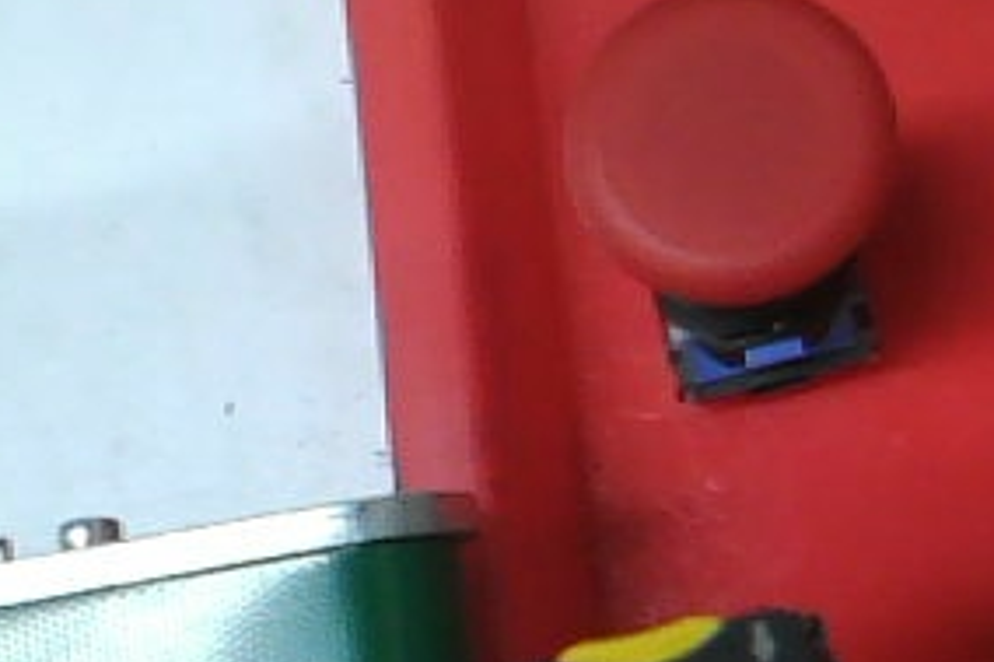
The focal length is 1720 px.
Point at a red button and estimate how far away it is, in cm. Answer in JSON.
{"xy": [733, 124], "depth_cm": 19.7}
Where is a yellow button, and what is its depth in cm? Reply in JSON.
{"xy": [663, 646], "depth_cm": 10.9}
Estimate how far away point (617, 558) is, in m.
0.262
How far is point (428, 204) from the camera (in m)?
0.247
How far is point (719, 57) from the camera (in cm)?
19.9
